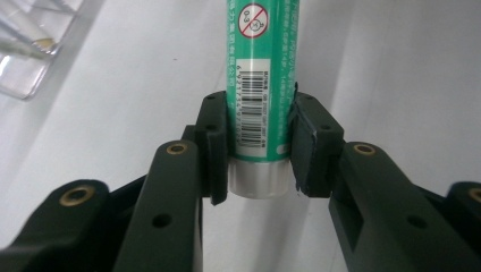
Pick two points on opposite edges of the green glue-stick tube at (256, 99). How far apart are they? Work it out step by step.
Actual size ~ 2.2 cm
Edges: (227, 99), (292, 99)
Size in pixels = 292 - 227 = 65 px
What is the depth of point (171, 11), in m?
0.187
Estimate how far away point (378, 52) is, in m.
0.142
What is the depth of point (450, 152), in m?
0.120
